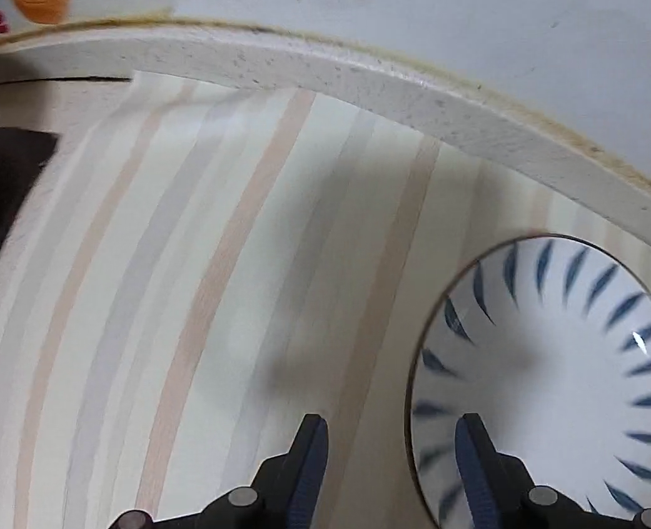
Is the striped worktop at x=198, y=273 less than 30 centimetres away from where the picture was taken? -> yes
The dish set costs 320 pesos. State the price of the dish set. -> 320 pesos
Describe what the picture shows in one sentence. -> Two black gripper fingers reach over a pink, grey and cream striped surface, with a white round dish marked in blue at the right and a curved pale edge along the top.
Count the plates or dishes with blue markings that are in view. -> One
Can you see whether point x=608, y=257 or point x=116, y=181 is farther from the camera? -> point x=116, y=181
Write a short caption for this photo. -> Gripper over a striped surface
